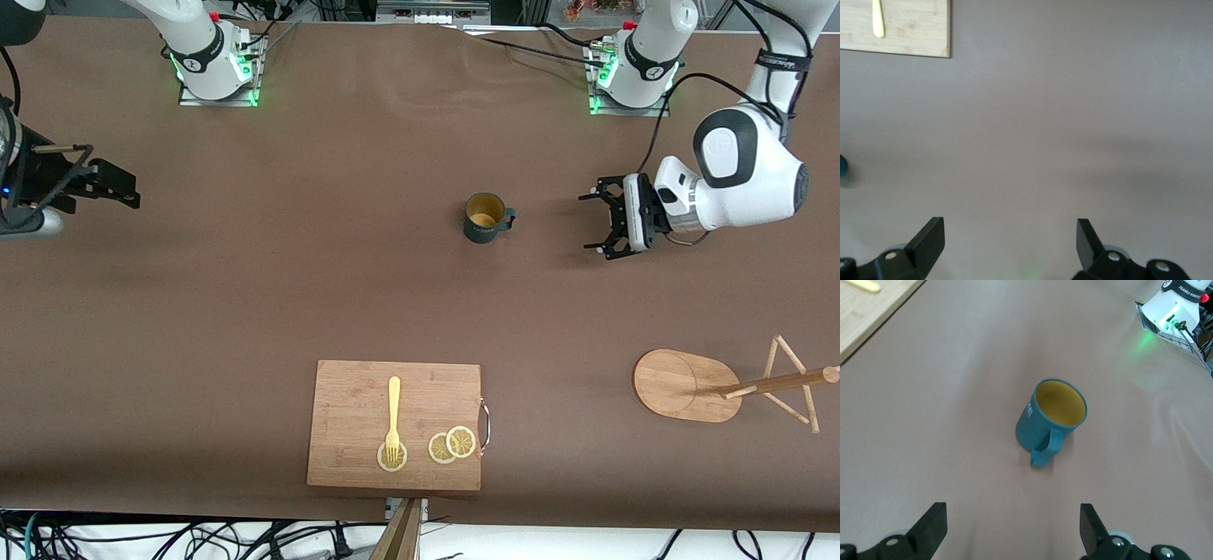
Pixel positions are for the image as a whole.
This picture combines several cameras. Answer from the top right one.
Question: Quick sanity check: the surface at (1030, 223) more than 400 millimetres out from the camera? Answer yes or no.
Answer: yes

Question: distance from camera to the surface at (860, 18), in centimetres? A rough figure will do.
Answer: I'd estimate 53 centimetres.

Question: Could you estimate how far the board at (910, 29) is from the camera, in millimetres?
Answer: About 524 millimetres from the camera.

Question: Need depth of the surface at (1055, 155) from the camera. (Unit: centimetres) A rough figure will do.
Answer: That's 57 centimetres.

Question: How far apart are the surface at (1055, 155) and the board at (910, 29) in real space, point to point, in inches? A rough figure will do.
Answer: My estimate is 18 inches.

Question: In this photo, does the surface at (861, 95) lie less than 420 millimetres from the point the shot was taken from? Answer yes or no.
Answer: no

